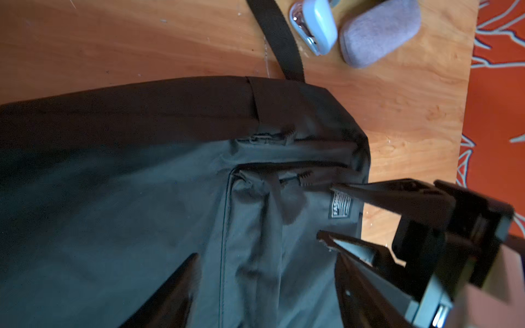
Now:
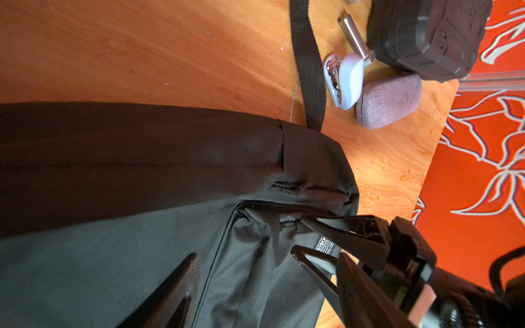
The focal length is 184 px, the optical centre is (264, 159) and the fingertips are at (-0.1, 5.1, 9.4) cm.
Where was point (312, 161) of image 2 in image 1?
[294, 109]
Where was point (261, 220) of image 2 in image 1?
[258, 179]
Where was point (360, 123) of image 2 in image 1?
[350, 65]
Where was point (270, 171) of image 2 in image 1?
[244, 124]
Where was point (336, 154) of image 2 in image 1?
[326, 101]
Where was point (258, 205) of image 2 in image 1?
[253, 167]
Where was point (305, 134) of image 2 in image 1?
[278, 84]
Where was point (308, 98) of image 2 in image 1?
[278, 52]
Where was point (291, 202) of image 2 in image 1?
[290, 160]
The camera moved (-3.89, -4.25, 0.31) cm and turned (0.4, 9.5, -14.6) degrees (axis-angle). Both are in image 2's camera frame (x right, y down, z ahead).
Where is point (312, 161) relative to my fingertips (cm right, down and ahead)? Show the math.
In image 1: (294, 109)
Lens distortion: small, but non-square pixels can throw off triangulation
Depth ≈ 21.4 cm
Right of the camera = (x - centre x) · depth / focal length = (312 - 264) · 21.4 / 184 = 5.6 cm
Down from the camera = (y - centre y) · depth / focal length = (161 - 159) · 21.4 / 184 = 0.2 cm
Offset = (right, down, depth) - fingertips = (5.6, 0.2, 21.4) - (-0.1, 5.1, 9.4) = (5.7, -4.9, 12.0) cm
Would closing now pinch that exact spot? no
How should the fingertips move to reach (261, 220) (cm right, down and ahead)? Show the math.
In image 1: (258, 179)
Lens distortion: small
Without the rotation = (258, 179) rotated by (-0.4, -9.5, 14.6) degrees = (222, 175)
Parallax in y = 175 - 220 = -45 px
Pixels from centre = 175 - 159 = 16 px
Depth = (focal length · move down - pixels from centre · move ahead) / parallax = (184 · (-4.25) - 16 · 0.31) / (-45) = (-782 - 4.96) / (-45) = -786.96 / (-45) = 17.5 cm
Right of the camera ≈ -0.3 cm
Down from the camera ≈ 5.4 cm
Offset = (right, down, depth) - fingertips = (-0.3, 5.4, 17.5) - (-0.1, 5.1, 9.4) = (-0.2, 0.3, 8.1) cm
Would closing now pinch that exact spot? no
